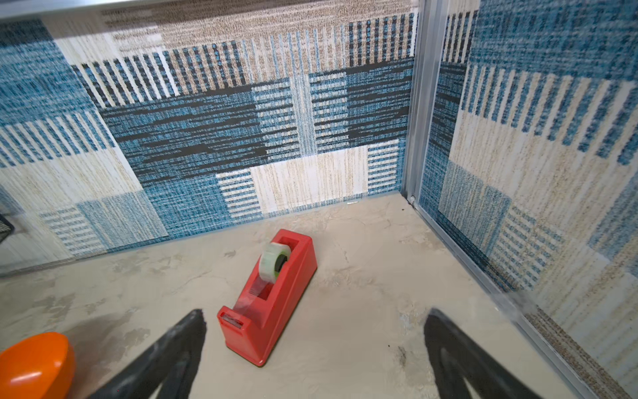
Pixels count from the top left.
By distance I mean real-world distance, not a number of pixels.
Straight-line distance, the point at (575, 331) to the point at (539, 330): 0.047 meters.
Looking through the camera, the point at (449, 344) is about 0.079 meters away.
The point at (566, 87) is at a depth of 0.225 meters.
In the real scene, the point at (566, 87) and the point at (430, 99) are separated by 0.215 meters, point to point.
The distance of the point at (449, 344) from the point at (529, 96) is about 0.314 meters.
The camera sees the point at (430, 99) at a depth of 0.425 meters.
The point at (539, 330) appears at a camera distance of 0.302 meters.
Comparing how far the point at (322, 147) and the point at (575, 331) are from the camera, the farther is the point at (322, 147).
